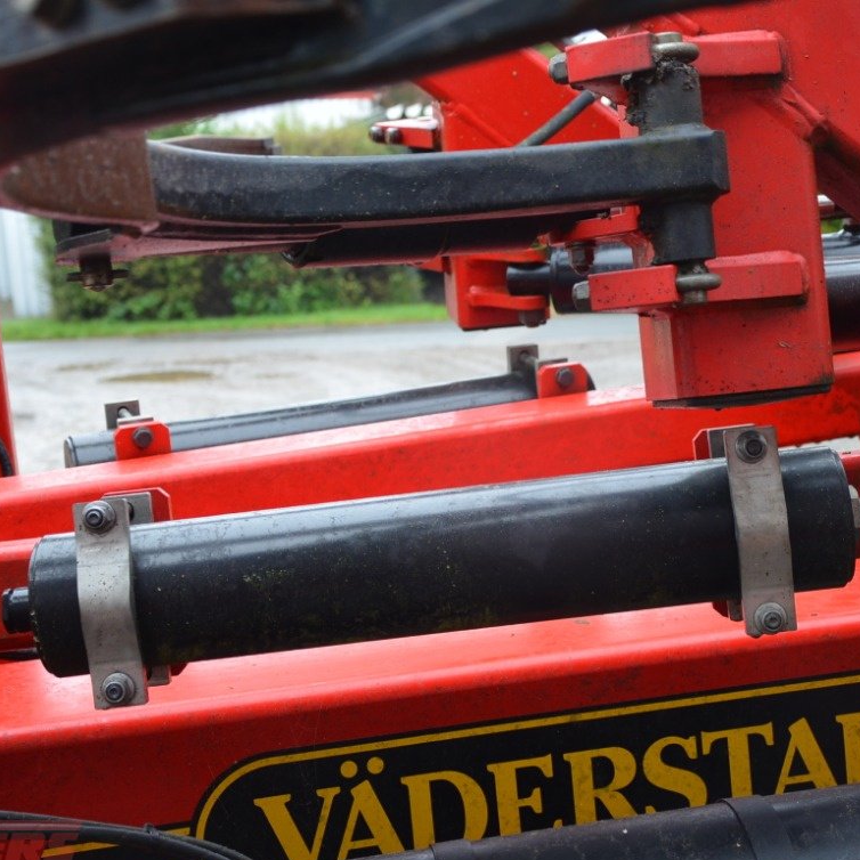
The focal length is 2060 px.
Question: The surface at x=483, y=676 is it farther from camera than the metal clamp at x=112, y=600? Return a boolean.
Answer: true

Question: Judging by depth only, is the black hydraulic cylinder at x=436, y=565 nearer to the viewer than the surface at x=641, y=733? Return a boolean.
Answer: true

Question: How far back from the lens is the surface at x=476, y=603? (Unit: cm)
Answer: From where the picture was taken, the surface at x=476, y=603 is about 118.4 cm away.

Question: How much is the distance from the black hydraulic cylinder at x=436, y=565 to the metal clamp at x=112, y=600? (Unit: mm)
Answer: The distance from the black hydraulic cylinder at x=436, y=565 to the metal clamp at x=112, y=600 is 183 mm.

